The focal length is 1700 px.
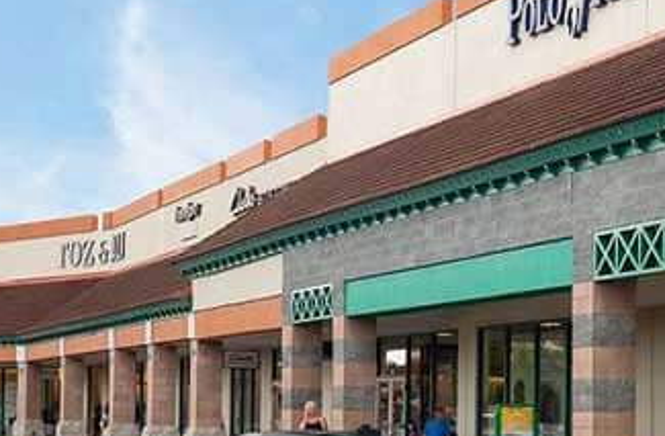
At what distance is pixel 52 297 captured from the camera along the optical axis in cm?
6274

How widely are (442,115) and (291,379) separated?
19.1 feet

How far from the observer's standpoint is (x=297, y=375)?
107ft

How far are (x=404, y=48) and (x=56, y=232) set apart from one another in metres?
33.8

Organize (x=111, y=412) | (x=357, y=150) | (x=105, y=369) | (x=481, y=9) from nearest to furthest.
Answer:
(x=481, y=9) < (x=357, y=150) < (x=111, y=412) < (x=105, y=369)

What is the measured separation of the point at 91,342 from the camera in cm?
5099

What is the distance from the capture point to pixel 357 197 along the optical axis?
98.3 ft

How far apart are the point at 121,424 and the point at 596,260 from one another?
28.8 metres

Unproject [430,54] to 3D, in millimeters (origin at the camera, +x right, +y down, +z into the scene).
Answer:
(1886, -3142, 32555)

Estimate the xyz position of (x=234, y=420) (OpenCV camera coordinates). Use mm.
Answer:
(-2587, 5335, 45201)

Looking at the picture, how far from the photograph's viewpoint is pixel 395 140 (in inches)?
1334

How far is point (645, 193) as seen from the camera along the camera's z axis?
2043cm

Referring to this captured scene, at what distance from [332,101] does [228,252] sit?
432 cm

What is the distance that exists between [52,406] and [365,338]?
34.8m

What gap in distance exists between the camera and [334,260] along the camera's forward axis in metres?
31.1

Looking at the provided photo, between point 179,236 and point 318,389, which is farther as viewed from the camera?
point 179,236

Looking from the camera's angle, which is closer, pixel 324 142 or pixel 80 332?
pixel 324 142

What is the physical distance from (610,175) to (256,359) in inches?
881

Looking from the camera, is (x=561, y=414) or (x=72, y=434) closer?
(x=561, y=414)

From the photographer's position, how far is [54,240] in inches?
2582

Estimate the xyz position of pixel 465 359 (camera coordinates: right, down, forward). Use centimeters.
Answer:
(248, 263, 3188)

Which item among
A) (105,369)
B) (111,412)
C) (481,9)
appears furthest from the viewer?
(105,369)

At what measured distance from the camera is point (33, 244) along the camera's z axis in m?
66.7
